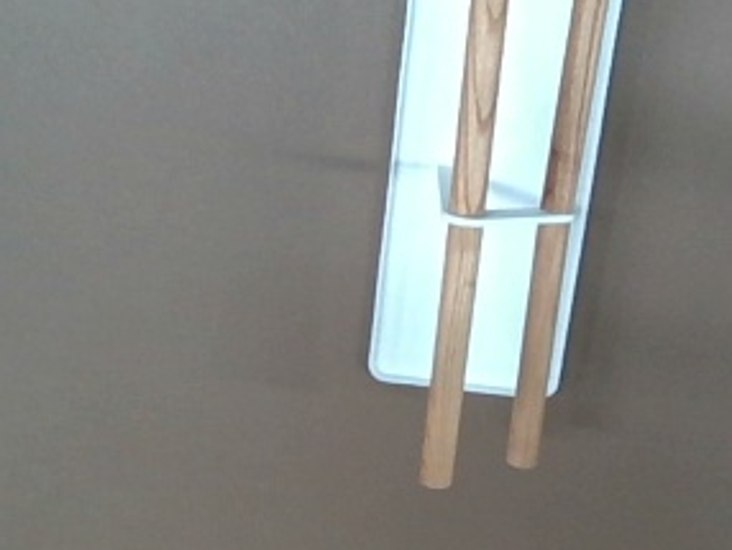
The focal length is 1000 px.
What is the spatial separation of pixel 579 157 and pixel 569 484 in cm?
23.1

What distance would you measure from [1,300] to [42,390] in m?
0.054

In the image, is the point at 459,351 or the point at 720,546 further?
the point at 720,546

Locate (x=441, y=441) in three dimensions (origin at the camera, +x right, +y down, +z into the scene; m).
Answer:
(0.034, 0.073, 0.430)

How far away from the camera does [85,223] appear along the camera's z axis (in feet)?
1.813

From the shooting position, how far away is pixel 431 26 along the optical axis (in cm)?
50.5

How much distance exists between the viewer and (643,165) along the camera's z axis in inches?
20.44

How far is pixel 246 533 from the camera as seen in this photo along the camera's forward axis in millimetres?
592

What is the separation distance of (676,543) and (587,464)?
0.078m

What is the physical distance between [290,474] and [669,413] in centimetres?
22.2

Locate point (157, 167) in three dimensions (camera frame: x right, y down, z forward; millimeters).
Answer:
(-107, -56, 542)

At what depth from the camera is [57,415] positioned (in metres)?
0.582

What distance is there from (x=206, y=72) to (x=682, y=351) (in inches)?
11.71

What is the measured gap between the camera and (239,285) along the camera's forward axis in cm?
55.4

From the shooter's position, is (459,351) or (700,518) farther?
(700,518)

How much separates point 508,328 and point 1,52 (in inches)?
11.64

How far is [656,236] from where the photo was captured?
529mm

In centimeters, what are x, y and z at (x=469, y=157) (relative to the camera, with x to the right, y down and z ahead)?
(4.2, -4.6, 39.2)

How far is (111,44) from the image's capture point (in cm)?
52.8

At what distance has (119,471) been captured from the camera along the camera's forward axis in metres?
0.589

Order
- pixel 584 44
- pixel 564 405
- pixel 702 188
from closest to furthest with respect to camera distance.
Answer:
1. pixel 584 44
2. pixel 702 188
3. pixel 564 405

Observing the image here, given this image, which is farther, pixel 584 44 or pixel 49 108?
pixel 49 108

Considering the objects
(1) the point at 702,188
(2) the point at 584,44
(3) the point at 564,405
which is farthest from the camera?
(3) the point at 564,405
